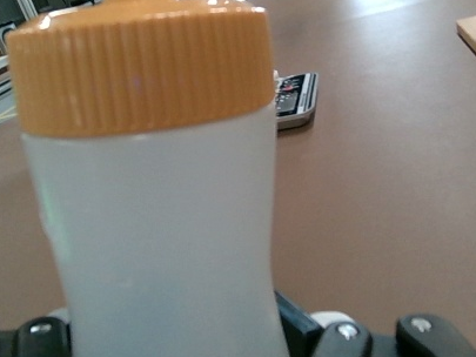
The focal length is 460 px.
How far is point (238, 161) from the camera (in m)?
0.073
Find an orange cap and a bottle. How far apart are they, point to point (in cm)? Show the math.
Orange cap: pixel (146, 60), depth ≈ 6.6 cm
Bottle: pixel (143, 88), depth ≈ 6.7 cm
Gap across the image ≈ 0.4 cm
Depth gap = 6.7 − 6.6 = 0.1 cm
Straight-line distance = √(gap across the image² + depth gap²) = √(0.4² + 0.1²) = 0.4 cm
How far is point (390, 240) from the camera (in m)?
0.312
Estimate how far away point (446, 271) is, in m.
0.273
